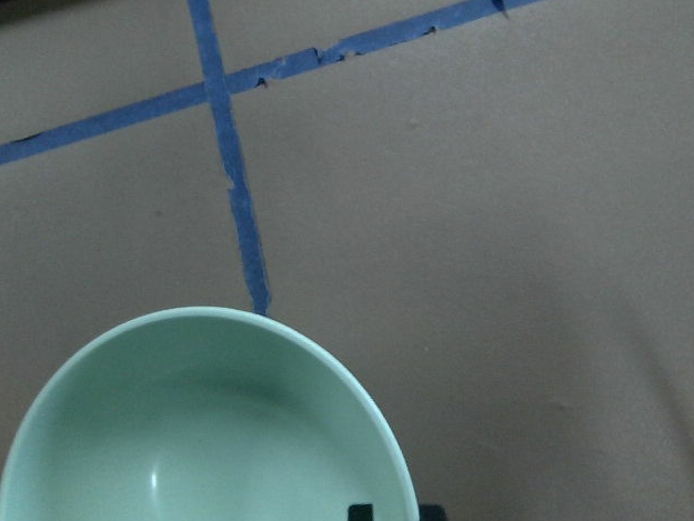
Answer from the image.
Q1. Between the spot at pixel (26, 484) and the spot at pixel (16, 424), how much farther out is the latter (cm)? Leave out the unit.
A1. 5.6

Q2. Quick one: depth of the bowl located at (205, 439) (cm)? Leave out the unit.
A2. 19.8

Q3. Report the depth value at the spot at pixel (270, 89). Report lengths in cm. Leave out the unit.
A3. 22.8

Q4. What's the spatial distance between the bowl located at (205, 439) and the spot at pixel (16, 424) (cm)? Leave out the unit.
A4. 10.0

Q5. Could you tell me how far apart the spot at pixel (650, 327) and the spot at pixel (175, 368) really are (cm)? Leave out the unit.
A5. 17.8

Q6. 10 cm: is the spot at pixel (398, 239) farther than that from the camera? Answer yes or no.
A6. Yes

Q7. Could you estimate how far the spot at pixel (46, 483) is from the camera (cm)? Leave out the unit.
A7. 17.9

